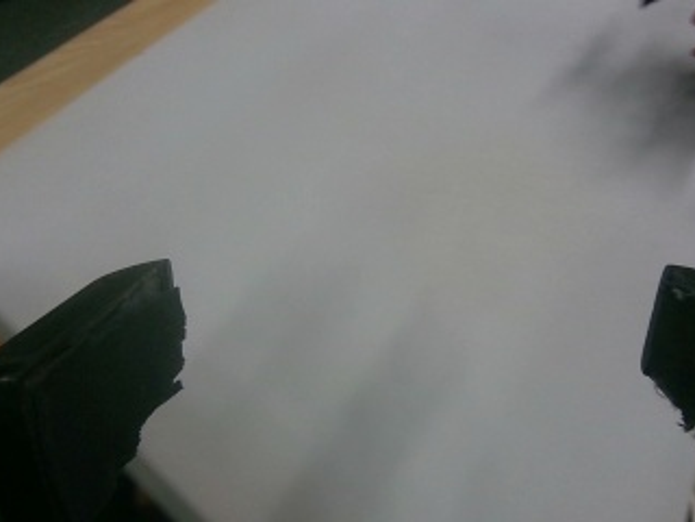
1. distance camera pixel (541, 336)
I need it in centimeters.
28.4 centimeters from the camera.
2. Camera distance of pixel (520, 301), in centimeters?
The depth is 29.6 centimeters.
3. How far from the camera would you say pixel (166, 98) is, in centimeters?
It's 39.5 centimeters away.
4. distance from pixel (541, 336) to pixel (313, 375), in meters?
I'd say 0.140 meters.
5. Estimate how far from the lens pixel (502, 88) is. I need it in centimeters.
Around 39.9 centimeters.
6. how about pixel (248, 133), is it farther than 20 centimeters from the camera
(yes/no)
yes
